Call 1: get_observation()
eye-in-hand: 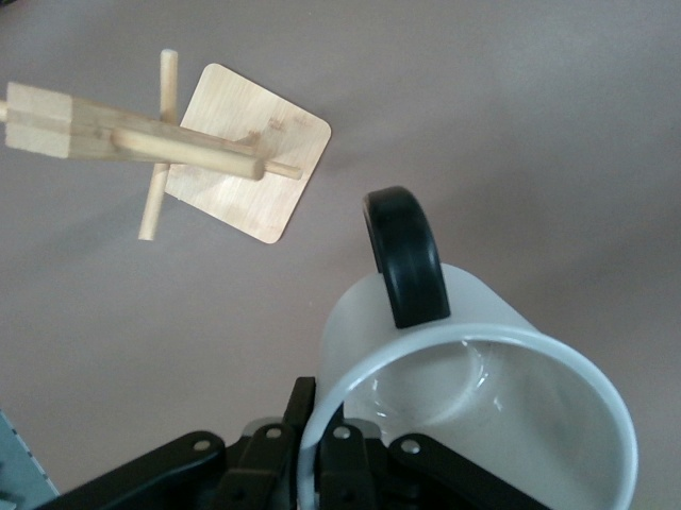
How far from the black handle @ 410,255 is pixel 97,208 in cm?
Around 52 cm
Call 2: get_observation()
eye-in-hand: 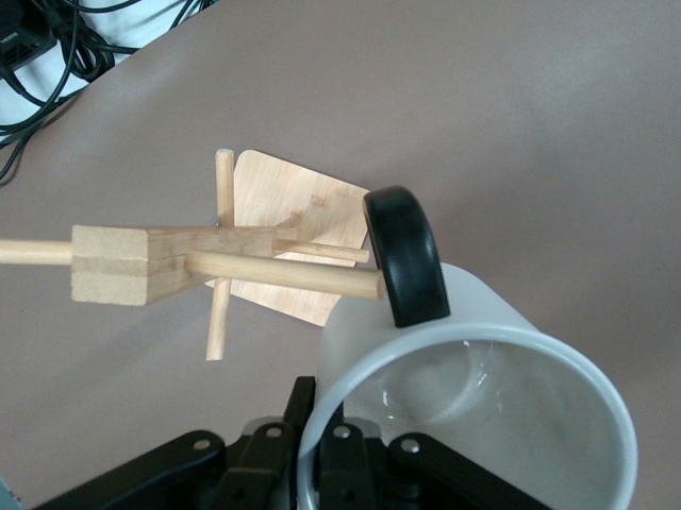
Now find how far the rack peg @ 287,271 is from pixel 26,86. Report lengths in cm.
Around 52 cm
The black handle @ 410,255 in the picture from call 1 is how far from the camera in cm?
Around 11 cm
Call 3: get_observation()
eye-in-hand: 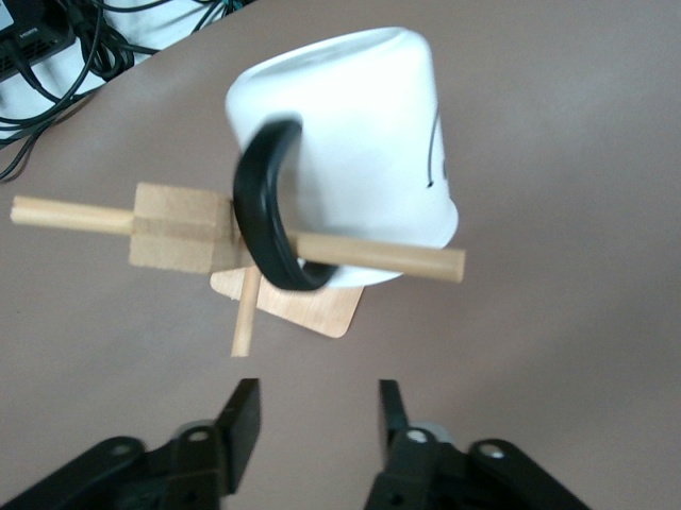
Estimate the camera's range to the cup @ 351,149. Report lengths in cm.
Around 15 cm
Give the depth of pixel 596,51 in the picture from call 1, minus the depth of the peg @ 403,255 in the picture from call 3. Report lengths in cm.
34 cm
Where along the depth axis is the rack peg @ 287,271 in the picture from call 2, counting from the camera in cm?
Around 14 cm
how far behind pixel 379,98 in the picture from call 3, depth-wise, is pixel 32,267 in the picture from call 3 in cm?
Around 32 cm
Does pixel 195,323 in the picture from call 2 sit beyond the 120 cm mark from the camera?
No
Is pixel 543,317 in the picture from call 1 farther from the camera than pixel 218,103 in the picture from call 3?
Yes
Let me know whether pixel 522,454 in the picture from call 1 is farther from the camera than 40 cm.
No
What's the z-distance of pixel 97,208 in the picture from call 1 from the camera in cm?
Around 51 cm
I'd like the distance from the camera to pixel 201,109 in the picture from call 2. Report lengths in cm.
Around 46 cm
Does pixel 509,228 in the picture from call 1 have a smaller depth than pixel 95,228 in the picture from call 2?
No
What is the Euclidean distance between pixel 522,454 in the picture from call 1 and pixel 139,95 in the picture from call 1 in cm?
Around 52 cm
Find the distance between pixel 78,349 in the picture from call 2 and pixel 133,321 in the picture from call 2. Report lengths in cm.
Around 8 cm
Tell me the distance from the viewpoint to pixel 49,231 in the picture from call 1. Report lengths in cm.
Around 51 cm
